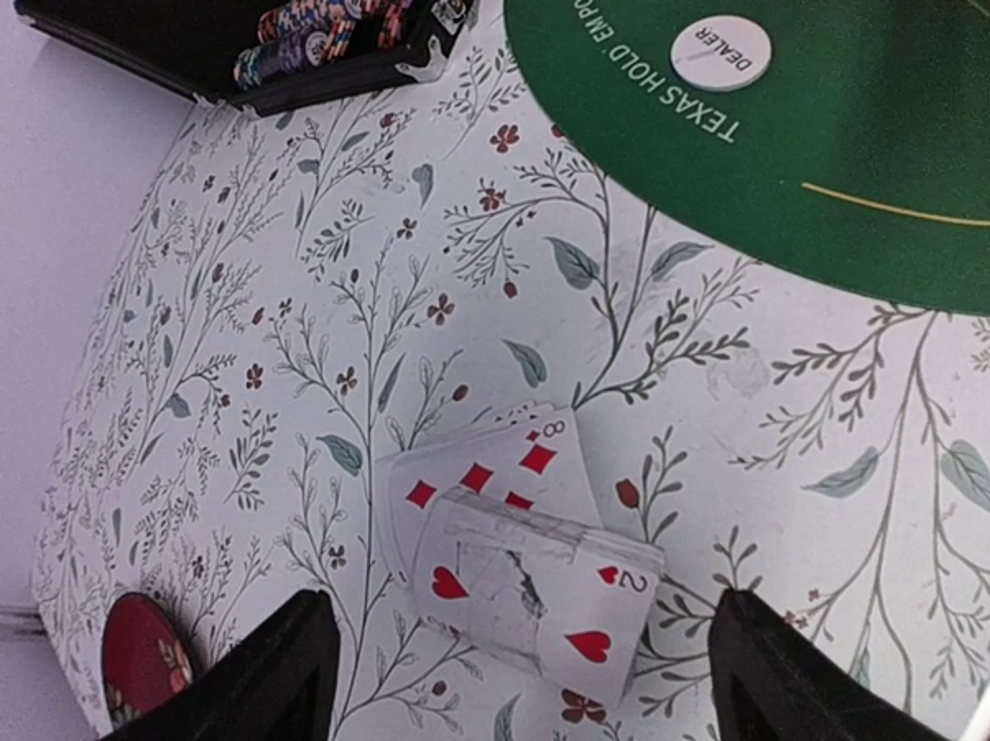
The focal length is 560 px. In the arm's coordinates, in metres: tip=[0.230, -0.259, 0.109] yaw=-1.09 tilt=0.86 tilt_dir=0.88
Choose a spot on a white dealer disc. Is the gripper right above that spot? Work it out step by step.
White dealer disc: at (721, 51)
Where the gripper would land: (631, 580)
Offset right in the picture ≈ 0.056 m
Offset up in the picture ≈ 0.216 m
Picture right, in the arm's axes = (cos(yaw), sin(yaw)) = (cos(-1.09), sin(-1.09)) = (0.462, -0.887)
Picture up, in the arm's axes = (-sin(yaw), cos(yaw)) = (0.887, 0.462)
Move = offset right × picture right + offset up × picture up = 0.056 × (0.462, -0.887) + 0.216 × (0.887, 0.462) = (0.217, 0.050) m
New position = tip + move = (0.230, -0.259) + (0.217, 0.050) = (0.447, -0.209) m
Distance to move = √(0.217² + 0.050²) = 0.223 m
Lined up (within 0.02 m)? 0.223 ≥ 0.02, so no
